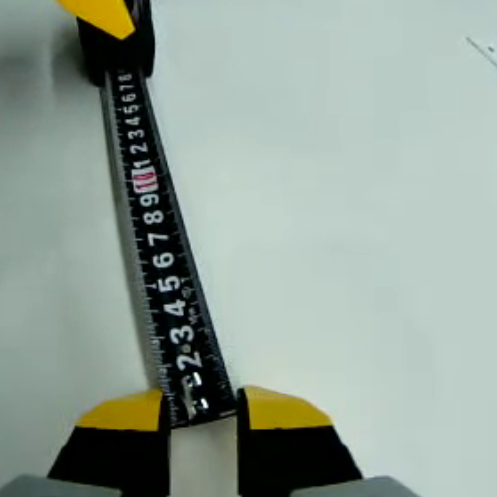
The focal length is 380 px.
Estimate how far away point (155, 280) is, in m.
0.137
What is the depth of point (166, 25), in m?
0.260
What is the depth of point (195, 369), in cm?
11.6
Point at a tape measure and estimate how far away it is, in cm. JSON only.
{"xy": [189, 366], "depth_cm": 11.7}
